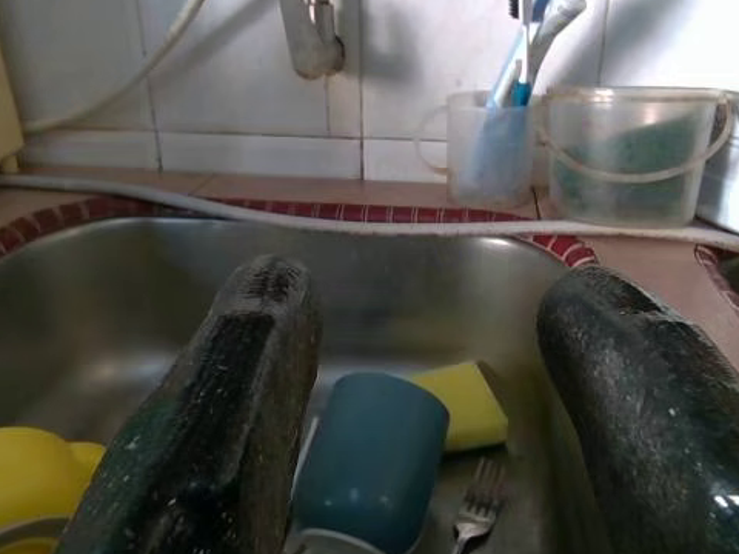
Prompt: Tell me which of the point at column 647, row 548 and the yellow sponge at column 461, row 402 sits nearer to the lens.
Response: Going with the point at column 647, row 548.

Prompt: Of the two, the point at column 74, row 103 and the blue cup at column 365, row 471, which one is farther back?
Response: The point at column 74, row 103, I'd say.

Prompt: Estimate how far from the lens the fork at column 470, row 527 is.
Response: About 393 millimeters.

